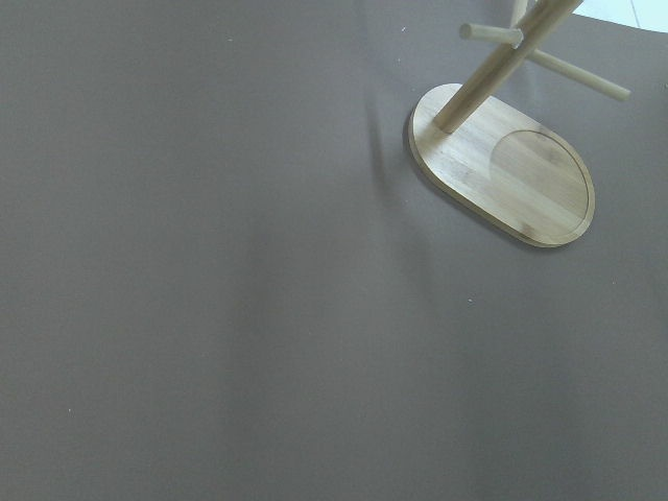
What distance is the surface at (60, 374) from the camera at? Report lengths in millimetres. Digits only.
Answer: 331
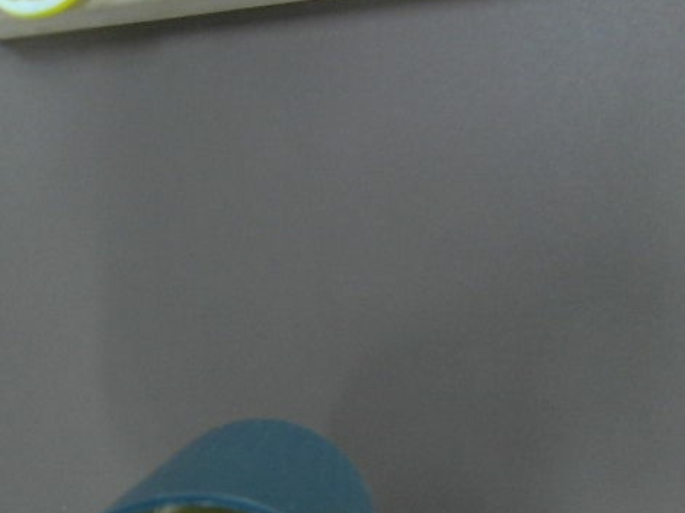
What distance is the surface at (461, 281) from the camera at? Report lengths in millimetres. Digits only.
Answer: 263
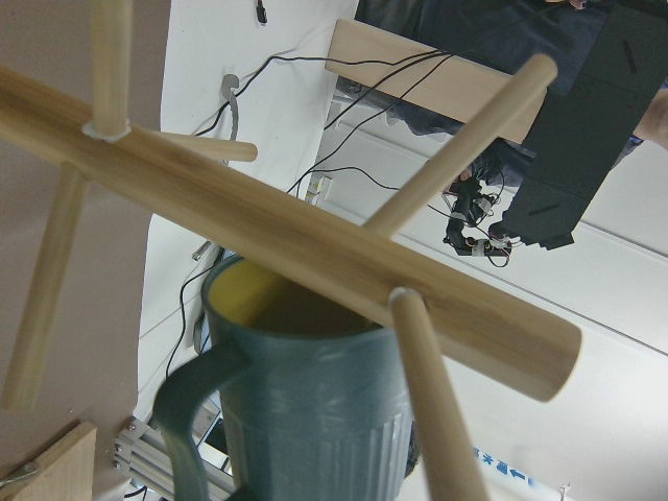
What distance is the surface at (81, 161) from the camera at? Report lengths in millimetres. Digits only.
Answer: 156
